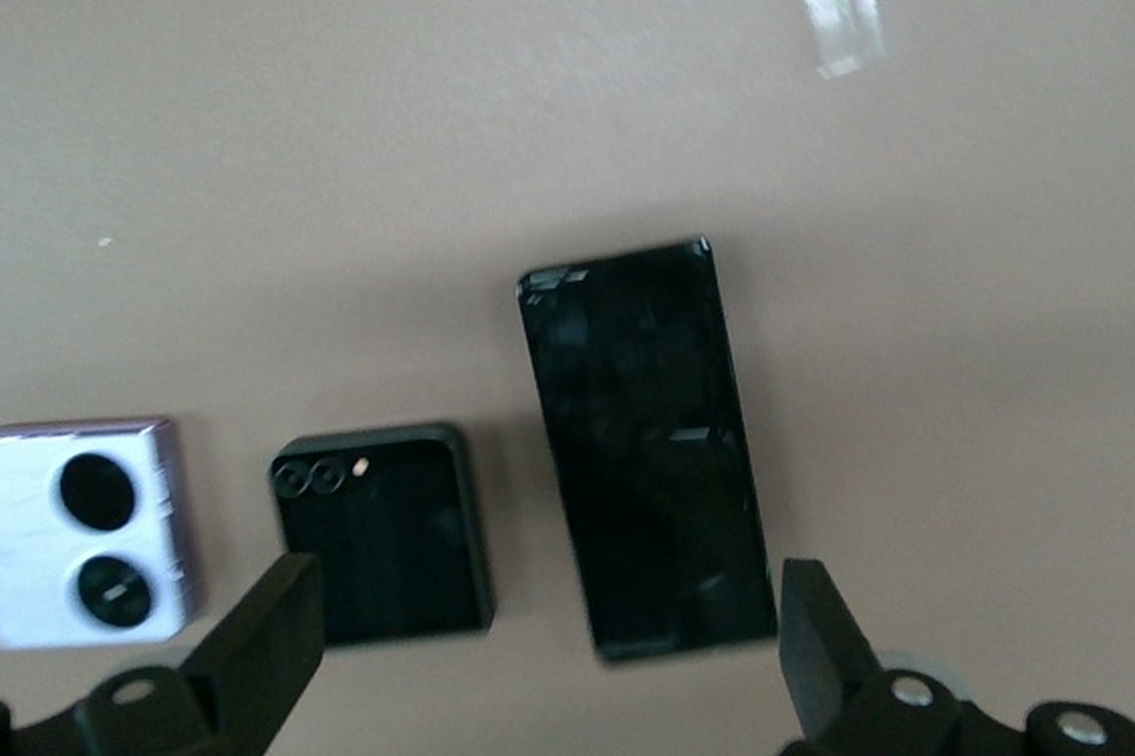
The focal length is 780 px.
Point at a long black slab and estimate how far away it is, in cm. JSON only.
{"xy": [648, 450], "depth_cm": 27.8}
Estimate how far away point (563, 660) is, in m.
0.31
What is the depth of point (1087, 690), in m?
0.31
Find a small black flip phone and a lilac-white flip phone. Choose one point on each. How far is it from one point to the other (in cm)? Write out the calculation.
Small black flip phone: pixel (384, 531), depth ≈ 29.1 cm
Lilac-white flip phone: pixel (75, 527), depth ≈ 29.1 cm
Difference in the image plane ≈ 11.7 cm
Depth difference = 29.1 - 29.1 = 0.0 cm
Distance = √(difference in the image plane² + depth difference²) = √(11.7² + 0.0²) = 11.7 cm
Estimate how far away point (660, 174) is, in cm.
28.1
